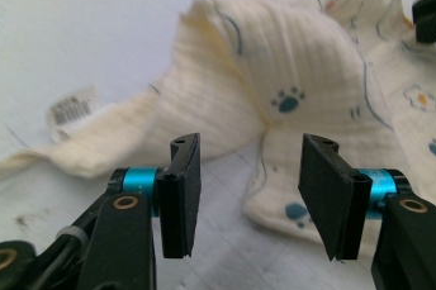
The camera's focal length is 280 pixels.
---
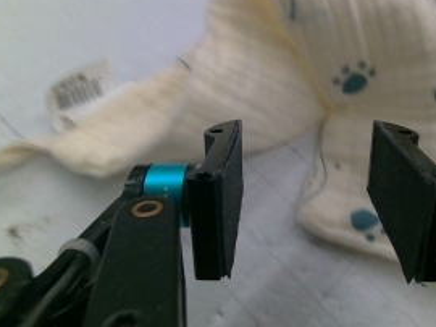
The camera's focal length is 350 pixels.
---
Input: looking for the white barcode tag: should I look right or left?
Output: left
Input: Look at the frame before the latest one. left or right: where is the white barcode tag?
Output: left
